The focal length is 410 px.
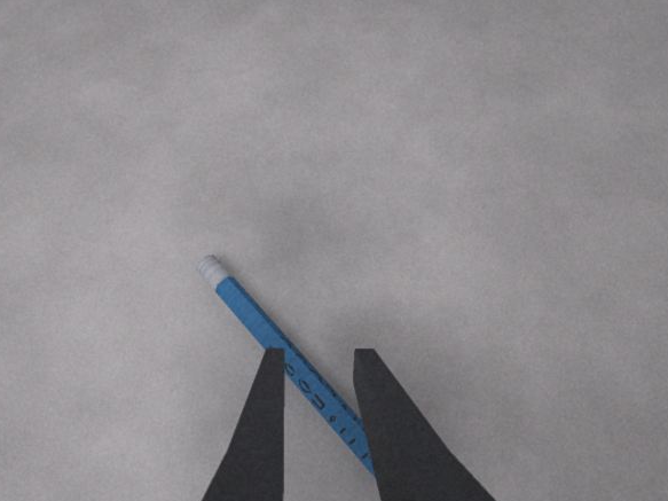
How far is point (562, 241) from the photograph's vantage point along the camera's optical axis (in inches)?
8.03

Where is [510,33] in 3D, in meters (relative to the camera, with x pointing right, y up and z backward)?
(0.103, 0.129, -0.261)

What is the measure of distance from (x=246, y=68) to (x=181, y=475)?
0.216 meters

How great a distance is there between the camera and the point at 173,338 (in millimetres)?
176

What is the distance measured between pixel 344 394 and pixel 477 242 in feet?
0.308

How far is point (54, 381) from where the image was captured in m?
0.166

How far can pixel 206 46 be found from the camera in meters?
0.251

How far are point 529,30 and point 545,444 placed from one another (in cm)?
22.9

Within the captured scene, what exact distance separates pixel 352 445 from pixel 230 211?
119 millimetres

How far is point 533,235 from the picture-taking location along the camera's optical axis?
20.5 cm

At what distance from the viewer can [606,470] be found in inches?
6.49

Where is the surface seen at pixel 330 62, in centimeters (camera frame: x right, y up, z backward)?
(-0.4, 11.2, -24.8)

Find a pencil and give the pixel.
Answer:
(295,358)

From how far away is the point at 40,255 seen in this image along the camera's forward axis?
190mm

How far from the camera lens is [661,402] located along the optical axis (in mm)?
176
